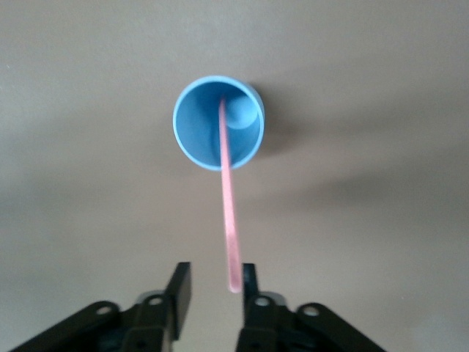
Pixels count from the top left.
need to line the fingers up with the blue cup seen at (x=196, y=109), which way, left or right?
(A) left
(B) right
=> (A)
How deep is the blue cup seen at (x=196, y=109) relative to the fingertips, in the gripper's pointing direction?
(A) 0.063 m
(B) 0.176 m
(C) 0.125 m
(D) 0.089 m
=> (C)
